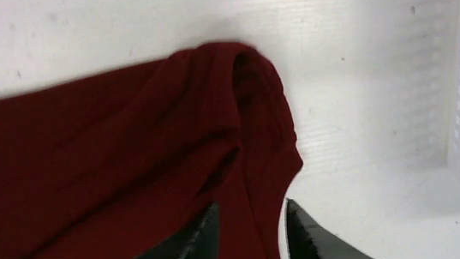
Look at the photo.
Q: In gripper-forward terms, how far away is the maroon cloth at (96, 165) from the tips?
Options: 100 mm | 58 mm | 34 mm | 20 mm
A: 58 mm
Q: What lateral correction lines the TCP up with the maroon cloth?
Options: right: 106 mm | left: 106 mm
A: left: 106 mm
